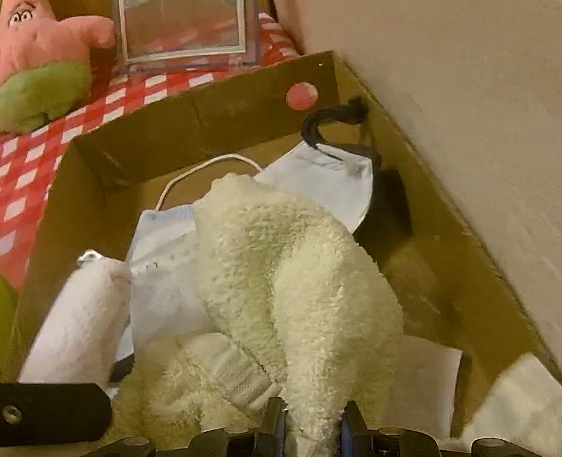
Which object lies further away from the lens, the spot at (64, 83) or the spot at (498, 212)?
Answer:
spot at (64, 83)
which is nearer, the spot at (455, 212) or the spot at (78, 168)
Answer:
spot at (455, 212)
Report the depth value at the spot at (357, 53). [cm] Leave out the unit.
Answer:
29.7
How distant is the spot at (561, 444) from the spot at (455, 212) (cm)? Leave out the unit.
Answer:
11.0
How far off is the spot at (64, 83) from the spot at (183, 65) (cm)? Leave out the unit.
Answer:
15.8
